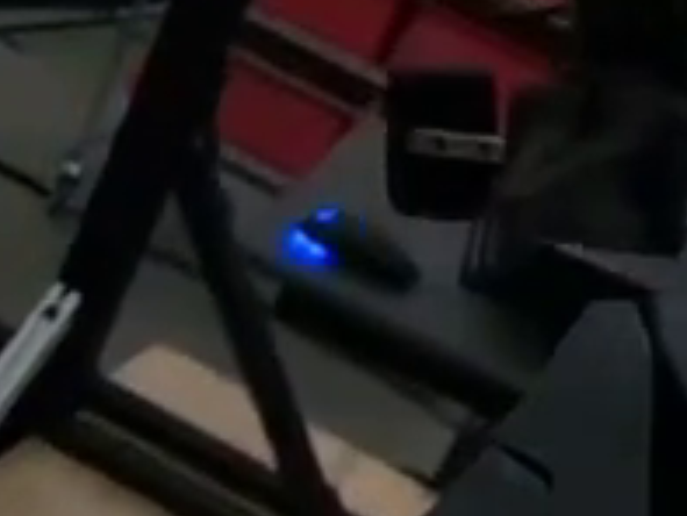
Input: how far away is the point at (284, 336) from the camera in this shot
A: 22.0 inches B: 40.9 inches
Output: B
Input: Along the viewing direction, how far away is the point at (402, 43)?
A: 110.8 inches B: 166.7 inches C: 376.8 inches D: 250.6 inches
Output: A
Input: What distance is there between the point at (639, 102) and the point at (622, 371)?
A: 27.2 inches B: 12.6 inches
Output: B
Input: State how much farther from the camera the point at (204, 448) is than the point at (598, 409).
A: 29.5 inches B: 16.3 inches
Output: A
